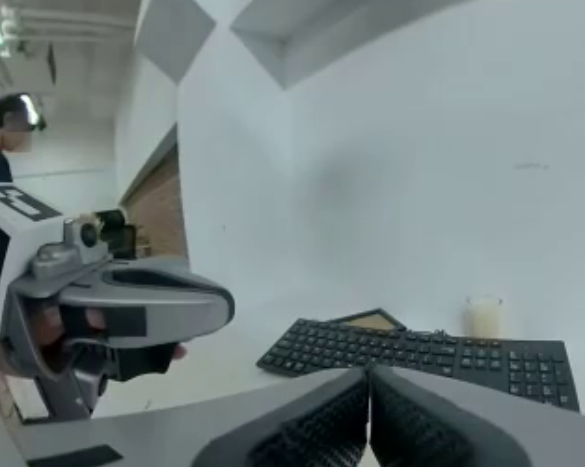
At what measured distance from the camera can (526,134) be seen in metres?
0.30

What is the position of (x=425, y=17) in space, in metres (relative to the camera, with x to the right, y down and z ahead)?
(0.219, -0.398, 0.394)

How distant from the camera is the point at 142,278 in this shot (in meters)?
0.23

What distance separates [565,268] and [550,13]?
0.38 metres

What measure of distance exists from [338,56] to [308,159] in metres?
0.26

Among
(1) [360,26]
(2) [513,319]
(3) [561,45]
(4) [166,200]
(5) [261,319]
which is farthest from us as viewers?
(4) [166,200]

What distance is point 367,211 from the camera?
577 millimetres

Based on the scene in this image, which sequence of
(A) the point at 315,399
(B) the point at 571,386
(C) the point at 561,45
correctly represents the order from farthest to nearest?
1. (C) the point at 561,45
2. (B) the point at 571,386
3. (A) the point at 315,399

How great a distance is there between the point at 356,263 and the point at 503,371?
0.39 meters

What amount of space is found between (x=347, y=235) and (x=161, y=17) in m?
0.85

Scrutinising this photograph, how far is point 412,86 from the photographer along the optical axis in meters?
0.44

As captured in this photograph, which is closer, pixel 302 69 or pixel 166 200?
pixel 302 69

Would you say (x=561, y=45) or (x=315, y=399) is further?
(x=561, y=45)

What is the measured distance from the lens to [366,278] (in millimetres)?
610

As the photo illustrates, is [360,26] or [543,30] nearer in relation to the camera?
[543,30]

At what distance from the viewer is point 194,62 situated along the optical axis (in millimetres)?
838

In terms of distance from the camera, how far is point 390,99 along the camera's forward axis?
1.602 feet

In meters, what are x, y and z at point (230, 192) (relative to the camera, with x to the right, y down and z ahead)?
(-0.158, -0.102, 0.721)

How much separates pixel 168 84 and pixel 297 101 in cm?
104.4

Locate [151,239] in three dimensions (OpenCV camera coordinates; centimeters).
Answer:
(-155.7, 6.3, 311.6)

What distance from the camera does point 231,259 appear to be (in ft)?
2.40

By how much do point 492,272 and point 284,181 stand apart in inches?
22.89

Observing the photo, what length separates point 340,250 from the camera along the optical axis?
2.184 ft
